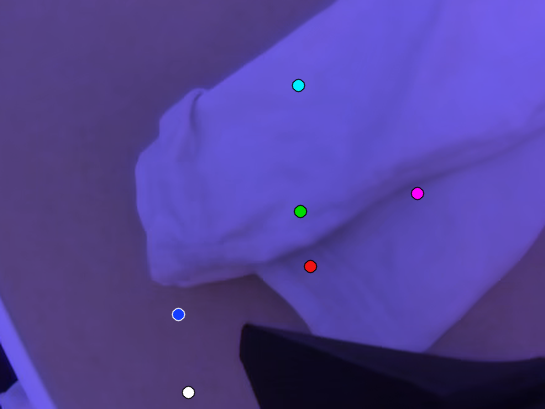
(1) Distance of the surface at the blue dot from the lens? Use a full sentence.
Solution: As far as I can tell, the surface at the blue dot is 217 mm from the camera.
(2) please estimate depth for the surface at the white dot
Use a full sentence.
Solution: As far as I can tell, the surface at the white dot is 214 mm from the camera.
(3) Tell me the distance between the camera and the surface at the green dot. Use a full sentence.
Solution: The surface at the green dot has a depth from the camera of 168 mm.
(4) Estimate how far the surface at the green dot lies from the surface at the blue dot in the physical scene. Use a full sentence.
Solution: The surface at the blue dot and the surface at the green dot sit about 95 mm from each other.
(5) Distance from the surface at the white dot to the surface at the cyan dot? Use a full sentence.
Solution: From the surface at the cyan dot to the surface at the white dot it is 165 mm.
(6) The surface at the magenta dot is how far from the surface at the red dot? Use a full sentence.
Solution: Measured in 3D, the distance from the surface at the red dot to the surface at the magenta dot is 56 mm.
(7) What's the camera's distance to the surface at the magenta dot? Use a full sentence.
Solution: In camera coordinates, the surface at the magenta dot has a depth of 171 mm.
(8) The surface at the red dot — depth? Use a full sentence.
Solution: The surface at the red dot is at a depth of 187 mm.
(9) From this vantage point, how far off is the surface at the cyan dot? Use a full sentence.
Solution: In this image, the depth of the surface at the cyan dot is roughly 180 mm.
